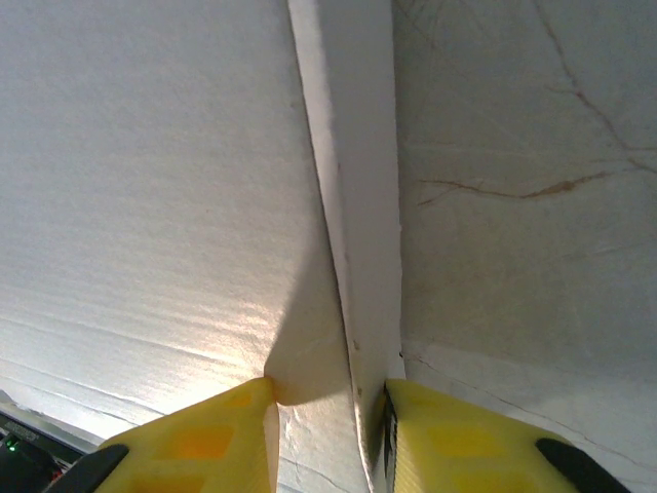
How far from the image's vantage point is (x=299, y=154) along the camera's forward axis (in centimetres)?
7.8

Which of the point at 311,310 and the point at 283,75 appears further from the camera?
the point at 311,310

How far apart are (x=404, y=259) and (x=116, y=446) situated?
64 millimetres

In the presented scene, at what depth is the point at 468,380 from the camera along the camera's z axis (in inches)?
4.02

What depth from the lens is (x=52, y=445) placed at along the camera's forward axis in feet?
1.223

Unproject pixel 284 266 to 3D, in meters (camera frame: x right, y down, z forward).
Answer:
(-0.009, 0.004, 0.093)

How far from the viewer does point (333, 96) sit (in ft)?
0.229

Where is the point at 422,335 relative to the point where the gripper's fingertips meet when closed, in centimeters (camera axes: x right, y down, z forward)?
(2.3, -1.3, 0.7)

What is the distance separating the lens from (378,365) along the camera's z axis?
0.097 metres

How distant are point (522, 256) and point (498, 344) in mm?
25

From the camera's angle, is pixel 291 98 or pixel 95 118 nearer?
pixel 291 98

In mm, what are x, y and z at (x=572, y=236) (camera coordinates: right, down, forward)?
(44, -2, 71)

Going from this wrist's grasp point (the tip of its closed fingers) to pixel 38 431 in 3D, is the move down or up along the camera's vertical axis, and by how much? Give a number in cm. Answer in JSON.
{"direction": "down", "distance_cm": 13.9}

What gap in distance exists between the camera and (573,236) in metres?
0.071

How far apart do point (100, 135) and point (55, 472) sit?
42.9 cm

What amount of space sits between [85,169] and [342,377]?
86 mm

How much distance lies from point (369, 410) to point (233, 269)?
0.047 metres

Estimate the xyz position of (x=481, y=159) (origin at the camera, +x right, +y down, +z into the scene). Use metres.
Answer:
(0.028, -0.015, 0.070)

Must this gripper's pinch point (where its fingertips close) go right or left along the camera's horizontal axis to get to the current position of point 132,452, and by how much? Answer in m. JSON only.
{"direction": "left", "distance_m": 0.031}

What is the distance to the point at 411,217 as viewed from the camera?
82 mm

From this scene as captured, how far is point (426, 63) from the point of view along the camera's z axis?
0.065 m

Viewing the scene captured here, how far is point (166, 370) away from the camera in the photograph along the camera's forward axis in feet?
0.472

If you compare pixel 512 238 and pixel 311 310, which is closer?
pixel 512 238

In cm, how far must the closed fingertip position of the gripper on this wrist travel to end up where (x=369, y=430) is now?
1.3

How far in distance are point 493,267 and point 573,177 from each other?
0.91 inches
